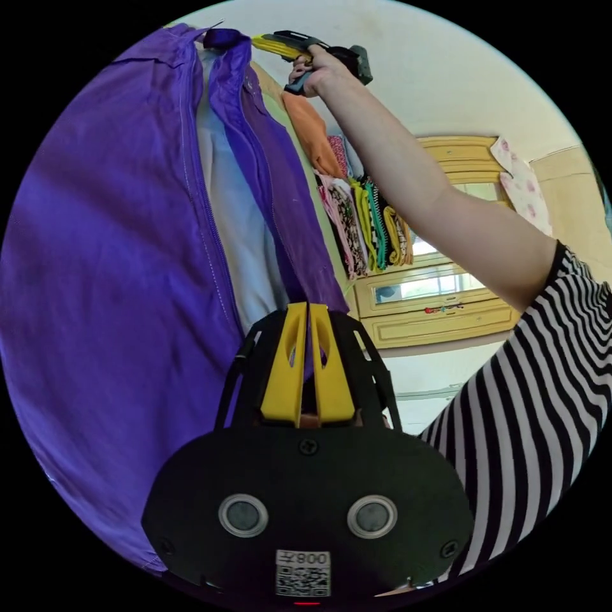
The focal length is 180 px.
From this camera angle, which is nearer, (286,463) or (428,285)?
(286,463)

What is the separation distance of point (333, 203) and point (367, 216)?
6.23 inches

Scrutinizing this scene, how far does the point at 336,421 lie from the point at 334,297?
1.393ft

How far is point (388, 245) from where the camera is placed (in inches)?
27.98

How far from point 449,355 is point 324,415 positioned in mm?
2155

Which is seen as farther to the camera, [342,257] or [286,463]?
[342,257]

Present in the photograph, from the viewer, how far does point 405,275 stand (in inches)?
62.26

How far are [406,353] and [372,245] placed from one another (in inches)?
58.66

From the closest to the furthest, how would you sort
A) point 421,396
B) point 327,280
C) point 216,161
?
point 216,161 → point 327,280 → point 421,396

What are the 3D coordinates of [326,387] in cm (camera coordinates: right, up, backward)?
(0.8, -3.2, -7.2)

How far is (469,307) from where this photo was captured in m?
1.380

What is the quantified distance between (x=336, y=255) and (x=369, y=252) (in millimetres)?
158

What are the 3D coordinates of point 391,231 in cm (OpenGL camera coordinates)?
(36.2, 34.6, -68.1)

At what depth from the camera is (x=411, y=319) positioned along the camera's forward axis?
1674 millimetres

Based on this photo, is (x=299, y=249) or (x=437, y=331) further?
(x=437, y=331)

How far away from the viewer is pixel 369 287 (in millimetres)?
1757

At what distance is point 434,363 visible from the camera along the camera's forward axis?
164.3 cm

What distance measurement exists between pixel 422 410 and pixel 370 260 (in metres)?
2.383

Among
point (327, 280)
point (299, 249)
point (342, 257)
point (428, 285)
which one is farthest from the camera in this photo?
point (428, 285)

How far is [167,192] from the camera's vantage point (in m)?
0.114

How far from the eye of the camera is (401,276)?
1599mm

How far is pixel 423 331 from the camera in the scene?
65.52 inches

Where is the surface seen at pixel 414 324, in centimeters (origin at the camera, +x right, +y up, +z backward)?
(111.6, -13.8, -167.9)
